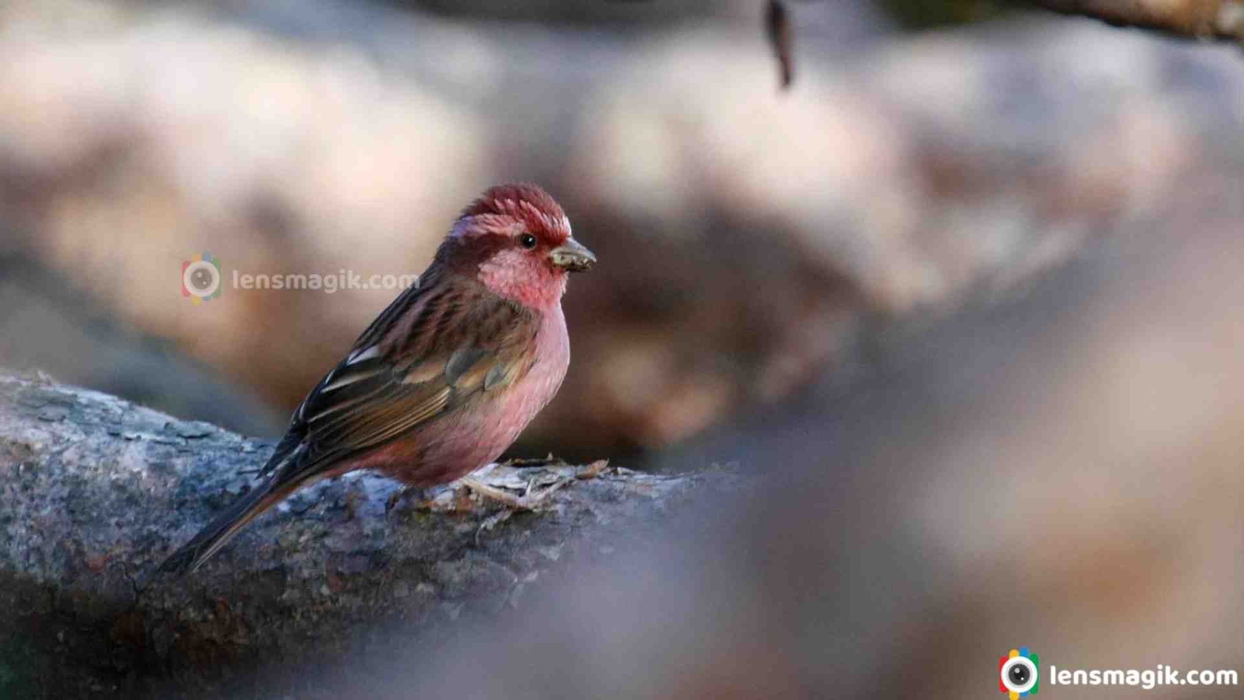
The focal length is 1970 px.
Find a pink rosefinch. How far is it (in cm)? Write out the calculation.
Position in the image: (433, 364)
Opposite edges: (164, 570), (575, 240)
Apparent span = √((575 - 164)² + (570 - 240)²) = 527 px
Actual span ≈ 13.9 cm
Depth = focal length · actual span / apparent span = 1970 · 13.9 / 527 = 52.0 cm
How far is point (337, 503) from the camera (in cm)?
52.5
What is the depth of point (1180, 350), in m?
0.310
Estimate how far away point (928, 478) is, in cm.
31.4
